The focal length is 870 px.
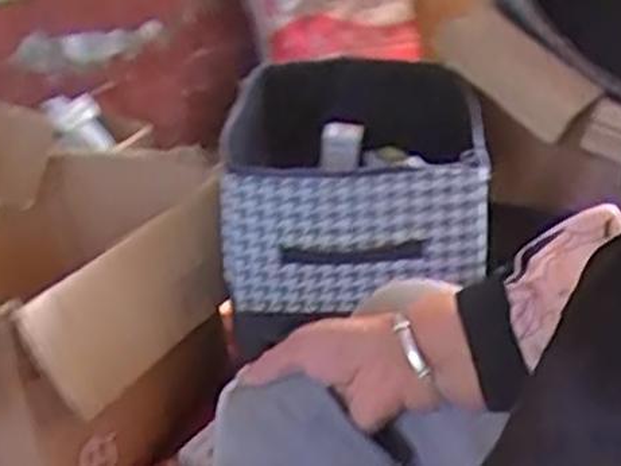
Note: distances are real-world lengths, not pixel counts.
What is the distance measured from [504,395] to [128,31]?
167.8 cm

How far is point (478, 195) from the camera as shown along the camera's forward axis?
933 millimetres

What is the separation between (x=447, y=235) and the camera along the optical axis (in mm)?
937

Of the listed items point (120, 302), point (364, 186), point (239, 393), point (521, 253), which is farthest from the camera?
point (120, 302)

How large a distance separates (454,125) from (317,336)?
31.34 inches

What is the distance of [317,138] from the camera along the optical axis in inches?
50.61

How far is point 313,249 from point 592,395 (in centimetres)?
66.1

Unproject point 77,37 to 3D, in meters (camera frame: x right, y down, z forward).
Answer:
(-0.510, -0.429, 1.897)

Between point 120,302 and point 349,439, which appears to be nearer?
point 349,439

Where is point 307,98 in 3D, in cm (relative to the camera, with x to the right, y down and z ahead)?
(-0.4, -19.6, 127.4)

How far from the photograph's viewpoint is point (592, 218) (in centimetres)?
50.2

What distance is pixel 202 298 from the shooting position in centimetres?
111.4

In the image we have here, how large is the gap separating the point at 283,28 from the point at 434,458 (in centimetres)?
173.0

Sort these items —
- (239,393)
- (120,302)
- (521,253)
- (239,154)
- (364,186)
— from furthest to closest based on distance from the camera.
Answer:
(239,154)
(120,302)
(364,186)
(239,393)
(521,253)

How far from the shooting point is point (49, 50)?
5.873 ft

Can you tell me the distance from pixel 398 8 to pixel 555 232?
1.805 metres

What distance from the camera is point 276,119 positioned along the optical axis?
122.2cm

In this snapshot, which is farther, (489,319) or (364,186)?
(364,186)

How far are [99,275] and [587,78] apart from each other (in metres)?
0.666

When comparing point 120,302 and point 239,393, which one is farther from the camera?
point 120,302

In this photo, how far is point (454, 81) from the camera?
1320 millimetres

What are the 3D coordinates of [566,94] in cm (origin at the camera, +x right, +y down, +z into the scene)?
(33.1, -17.8, 113.3)

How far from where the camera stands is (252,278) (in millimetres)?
980
